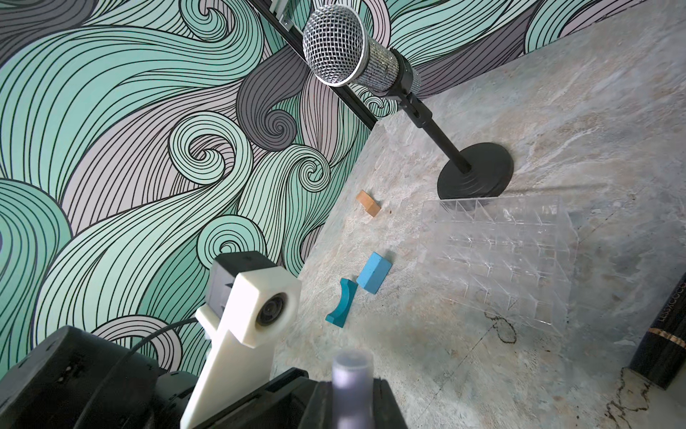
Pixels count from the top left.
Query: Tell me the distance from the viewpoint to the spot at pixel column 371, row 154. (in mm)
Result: Approx. 578 millimetres.
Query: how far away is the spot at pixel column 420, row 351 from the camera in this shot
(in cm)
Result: Approx. 29.1 centimetres.
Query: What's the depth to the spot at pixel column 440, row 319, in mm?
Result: Approx. 289 millimetres.
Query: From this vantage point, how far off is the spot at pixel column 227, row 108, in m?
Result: Approx. 0.550 metres.
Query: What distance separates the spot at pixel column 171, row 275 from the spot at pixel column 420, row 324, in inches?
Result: Approx. 19.5 inches.
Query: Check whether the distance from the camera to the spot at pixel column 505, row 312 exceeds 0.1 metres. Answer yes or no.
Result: Yes.
